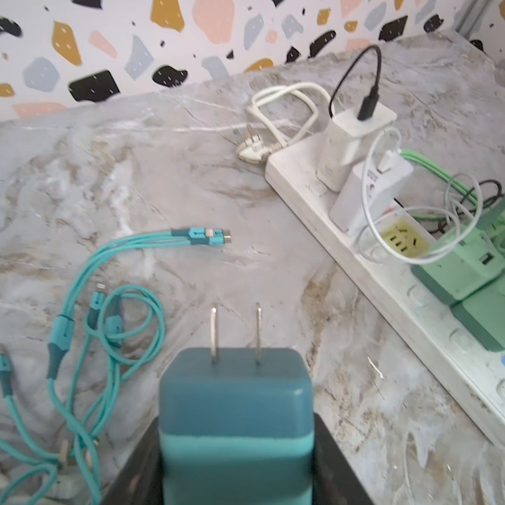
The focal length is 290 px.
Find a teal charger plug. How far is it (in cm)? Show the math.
Position in the image: (235, 396)
Endpoints: (159, 409), (313, 409)
Size in the image = 313 − 159 = 154 px
Actual size ≈ 3.9 cm
Distance = focal length × actual size ÷ size in the image = 290 × 3.9 ÷ 154 = 7.3 cm
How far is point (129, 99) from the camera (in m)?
0.368
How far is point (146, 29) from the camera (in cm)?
34.7
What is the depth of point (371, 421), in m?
0.217
